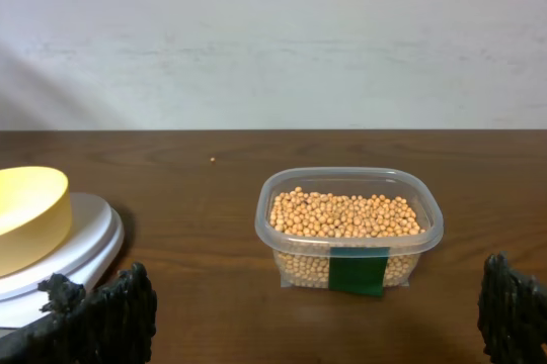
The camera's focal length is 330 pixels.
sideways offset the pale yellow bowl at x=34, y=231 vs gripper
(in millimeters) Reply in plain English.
About 220 mm left.
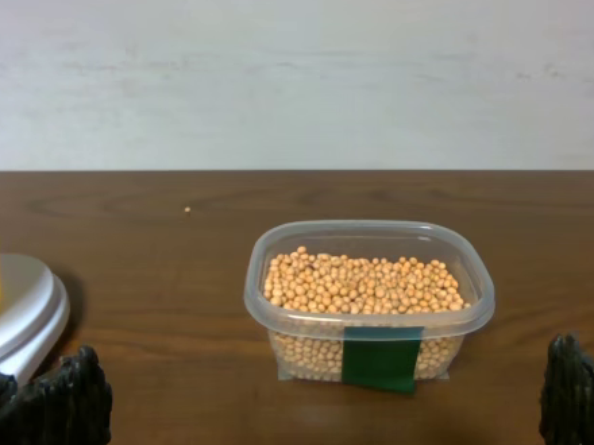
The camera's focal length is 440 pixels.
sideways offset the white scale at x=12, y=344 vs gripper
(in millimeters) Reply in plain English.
About 201 mm left.
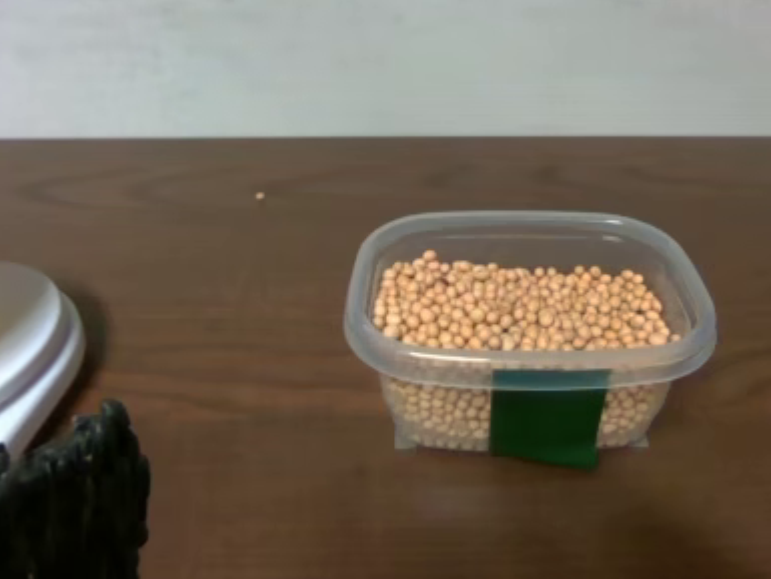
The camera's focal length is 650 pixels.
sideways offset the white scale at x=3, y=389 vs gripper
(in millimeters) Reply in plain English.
About 202 mm left.
